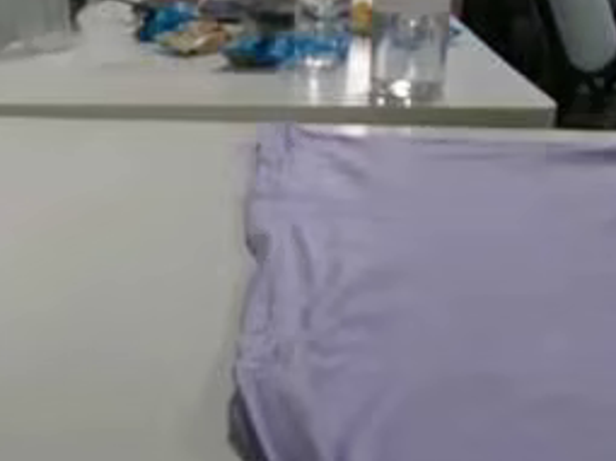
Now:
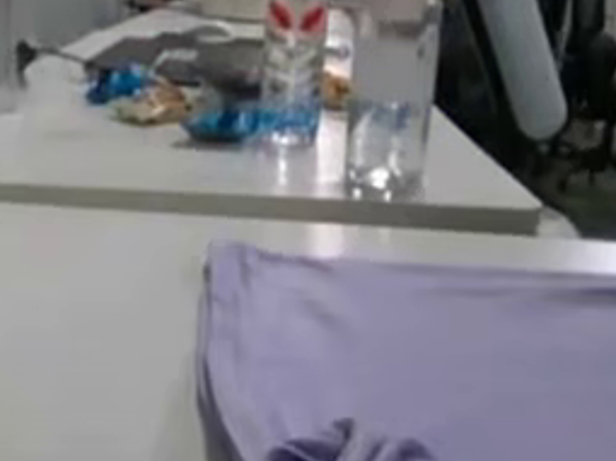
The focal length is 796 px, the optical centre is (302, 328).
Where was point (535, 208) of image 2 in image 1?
[549, 107]
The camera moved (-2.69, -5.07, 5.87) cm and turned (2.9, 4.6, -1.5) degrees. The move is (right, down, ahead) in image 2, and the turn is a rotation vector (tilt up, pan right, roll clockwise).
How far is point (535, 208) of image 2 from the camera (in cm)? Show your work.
Same point in image 1: (549, 107)
Lens distortion: small
Corrected for the turn = (549, 107) rotated by (-2.9, -4.6, 1.5) degrees = (483, 160)
Shift in x = 483 − 535 = -52 px
Pixels from centre = 483 − 302 = 181 px
Depth = (focal length × move right − pixels from centre × move ahead) ÷ shift = (796 × (-2.69) − 181 × 5.87) ÷ (-52) = (-2141.24 − 1062.47) ÷ (-52) = -3203.71 ÷ (-52) = 61.6 cm
